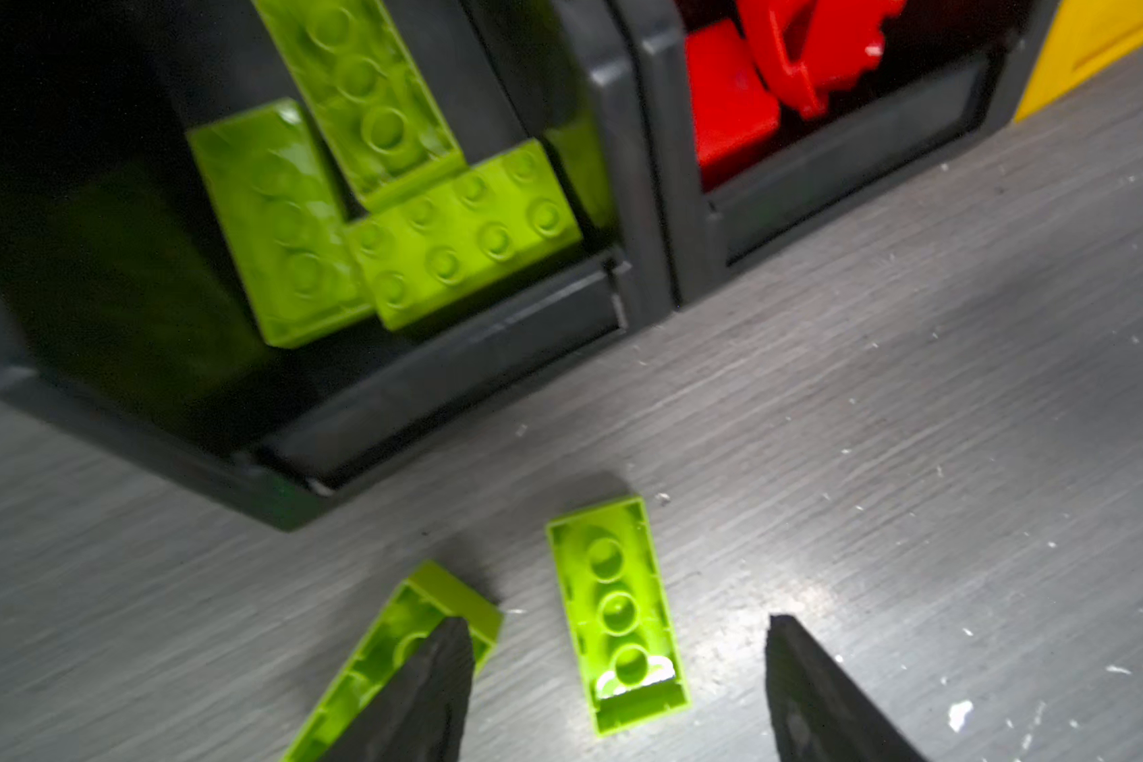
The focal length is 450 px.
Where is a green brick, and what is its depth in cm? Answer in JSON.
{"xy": [257, 156], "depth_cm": 13.6}
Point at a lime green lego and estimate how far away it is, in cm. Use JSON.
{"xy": [612, 592], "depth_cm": 14.1}
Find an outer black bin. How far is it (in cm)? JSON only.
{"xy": [100, 316], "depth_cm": 9.5}
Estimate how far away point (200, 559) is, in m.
0.143
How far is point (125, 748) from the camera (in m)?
0.139
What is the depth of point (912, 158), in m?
0.130
